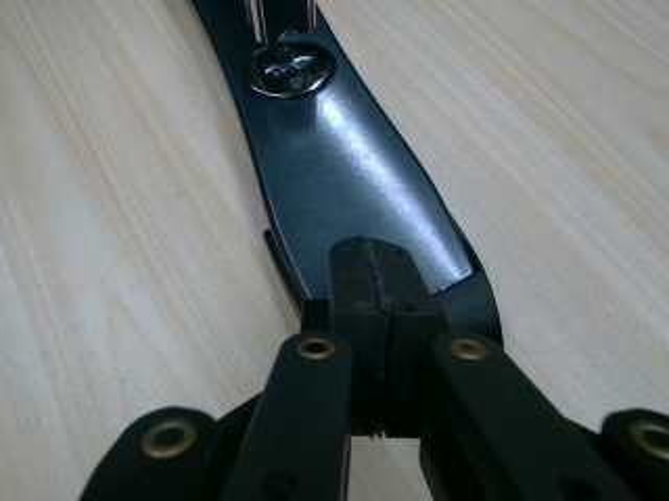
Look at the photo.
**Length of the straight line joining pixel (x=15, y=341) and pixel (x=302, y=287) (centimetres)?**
Approx. 8.8 centimetres

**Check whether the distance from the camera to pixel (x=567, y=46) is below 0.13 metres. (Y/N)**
N

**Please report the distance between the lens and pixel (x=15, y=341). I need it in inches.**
Approx. 4.8 inches

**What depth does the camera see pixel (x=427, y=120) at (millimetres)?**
Approx. 155 millimetres

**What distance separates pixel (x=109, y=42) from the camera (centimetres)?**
Approx. 16.7 centimetres

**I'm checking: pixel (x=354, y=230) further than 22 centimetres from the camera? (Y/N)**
N

